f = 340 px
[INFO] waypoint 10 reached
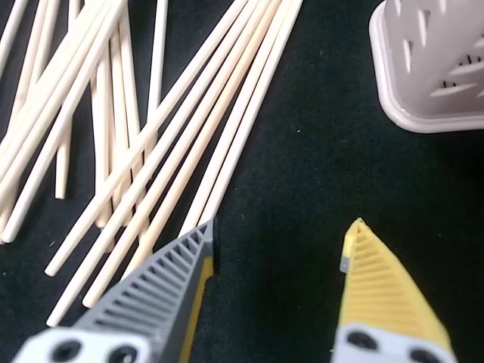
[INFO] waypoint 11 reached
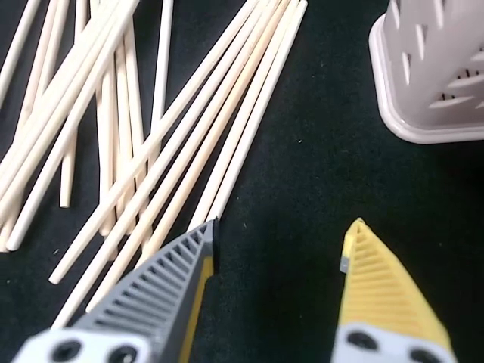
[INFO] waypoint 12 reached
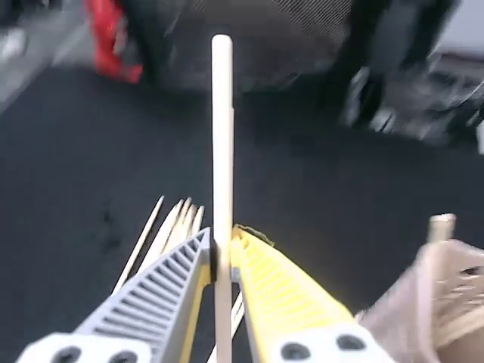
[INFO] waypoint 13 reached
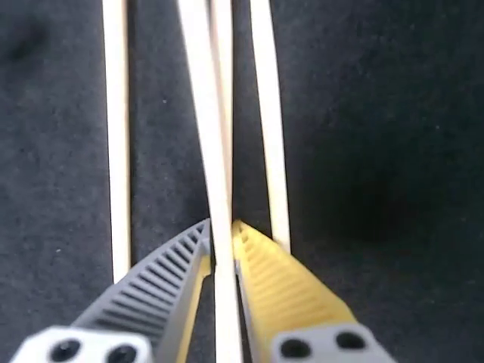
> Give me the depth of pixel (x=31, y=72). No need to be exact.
12 centimeters
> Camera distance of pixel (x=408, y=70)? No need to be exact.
11 centimeters
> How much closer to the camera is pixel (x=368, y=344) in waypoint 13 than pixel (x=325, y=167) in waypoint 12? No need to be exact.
34 centimeters
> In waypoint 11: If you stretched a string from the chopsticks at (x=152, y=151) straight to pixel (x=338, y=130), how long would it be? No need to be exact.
9 centimeters
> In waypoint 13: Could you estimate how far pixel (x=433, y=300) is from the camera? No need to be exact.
15 centimeters
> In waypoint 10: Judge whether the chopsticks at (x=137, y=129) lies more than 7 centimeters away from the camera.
yep
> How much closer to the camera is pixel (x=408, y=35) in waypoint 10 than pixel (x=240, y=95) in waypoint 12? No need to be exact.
34 centimeters
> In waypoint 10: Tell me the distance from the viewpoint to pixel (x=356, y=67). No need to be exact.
17 centimeters
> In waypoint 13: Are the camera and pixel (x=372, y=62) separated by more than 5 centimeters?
yep
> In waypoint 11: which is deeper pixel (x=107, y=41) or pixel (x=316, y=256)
pixel (x=107, y=41)
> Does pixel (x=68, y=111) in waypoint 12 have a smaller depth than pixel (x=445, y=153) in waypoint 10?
nope
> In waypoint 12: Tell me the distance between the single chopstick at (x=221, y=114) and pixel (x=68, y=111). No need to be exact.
41 centimeters
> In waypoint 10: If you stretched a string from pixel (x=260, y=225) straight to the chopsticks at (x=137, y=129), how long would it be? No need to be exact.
8 centimeters
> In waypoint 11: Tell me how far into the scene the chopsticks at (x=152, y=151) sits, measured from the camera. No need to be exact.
17 centimeters
